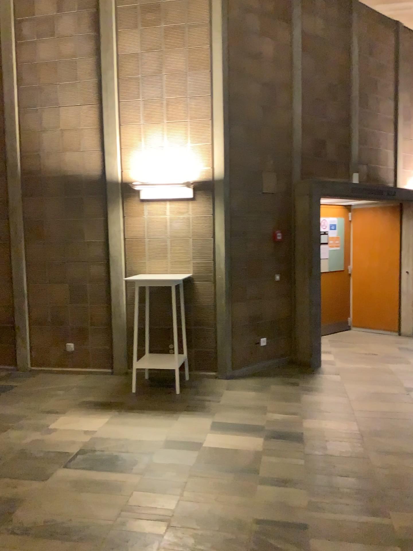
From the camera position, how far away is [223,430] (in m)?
3.70

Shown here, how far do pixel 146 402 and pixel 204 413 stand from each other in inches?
24.3

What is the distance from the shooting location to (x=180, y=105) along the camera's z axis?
497cm

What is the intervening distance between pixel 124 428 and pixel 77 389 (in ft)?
3.77

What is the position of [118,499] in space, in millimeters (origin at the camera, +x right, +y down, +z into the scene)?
(-524, 1378, 2738)

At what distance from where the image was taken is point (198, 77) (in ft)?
16.1

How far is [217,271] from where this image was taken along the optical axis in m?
4.95

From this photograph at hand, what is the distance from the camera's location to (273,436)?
3568mm

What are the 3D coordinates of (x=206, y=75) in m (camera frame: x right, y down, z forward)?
(0.01, -2.08, 4.90)

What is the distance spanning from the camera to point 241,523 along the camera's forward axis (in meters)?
2.51

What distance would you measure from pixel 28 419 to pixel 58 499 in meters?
1.36

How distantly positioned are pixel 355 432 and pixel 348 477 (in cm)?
73

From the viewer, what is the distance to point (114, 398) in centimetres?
445

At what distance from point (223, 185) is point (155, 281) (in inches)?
50.5

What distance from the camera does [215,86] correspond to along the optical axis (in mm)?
4883

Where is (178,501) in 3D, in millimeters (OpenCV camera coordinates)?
(-161, 1375, 2707)

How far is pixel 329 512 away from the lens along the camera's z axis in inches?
102
